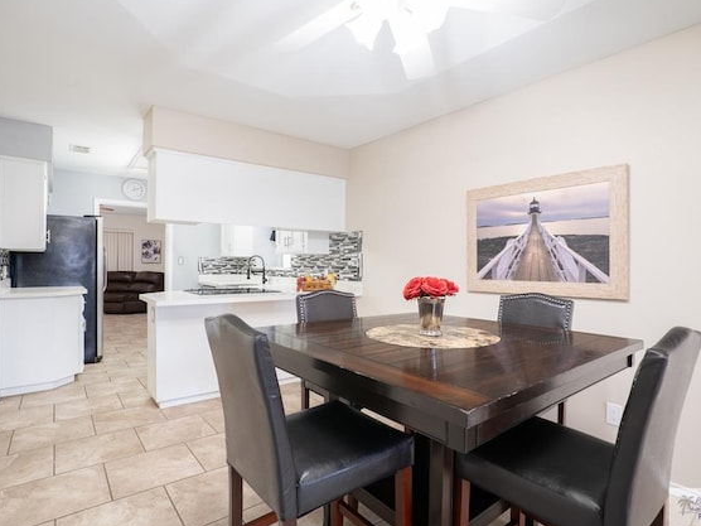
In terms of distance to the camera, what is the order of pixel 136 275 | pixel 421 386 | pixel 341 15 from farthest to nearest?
pixel 136 275 > pixel 341 15 > pixel 421 386

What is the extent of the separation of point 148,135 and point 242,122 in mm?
767

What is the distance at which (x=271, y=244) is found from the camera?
4593mm

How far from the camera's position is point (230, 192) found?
11.6 ft

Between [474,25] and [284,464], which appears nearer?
[284,464]

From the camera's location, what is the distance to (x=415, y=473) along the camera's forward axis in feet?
5.53

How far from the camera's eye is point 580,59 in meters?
2.27

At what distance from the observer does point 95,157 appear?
4.78m

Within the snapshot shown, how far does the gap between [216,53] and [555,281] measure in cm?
248

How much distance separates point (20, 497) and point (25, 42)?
242 cm

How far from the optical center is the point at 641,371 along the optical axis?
92cm

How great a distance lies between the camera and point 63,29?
6.97 feet

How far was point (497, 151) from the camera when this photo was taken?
2790 millimetres

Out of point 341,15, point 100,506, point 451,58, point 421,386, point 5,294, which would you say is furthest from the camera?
point 5,294

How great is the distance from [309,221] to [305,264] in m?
0.75

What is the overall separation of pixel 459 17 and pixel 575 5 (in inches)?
20.7

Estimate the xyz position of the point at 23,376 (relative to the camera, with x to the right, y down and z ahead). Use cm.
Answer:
(-279, 97, 343)

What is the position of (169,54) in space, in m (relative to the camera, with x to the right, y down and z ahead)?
(-1.06, -1.23, 2.35)

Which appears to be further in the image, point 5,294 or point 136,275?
point 136,275

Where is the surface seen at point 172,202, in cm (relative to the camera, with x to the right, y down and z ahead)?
(-145, -49, 325)

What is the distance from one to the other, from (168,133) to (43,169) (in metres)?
1.37

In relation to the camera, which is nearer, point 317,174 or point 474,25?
point 474,25

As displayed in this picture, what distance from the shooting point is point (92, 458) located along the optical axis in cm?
237
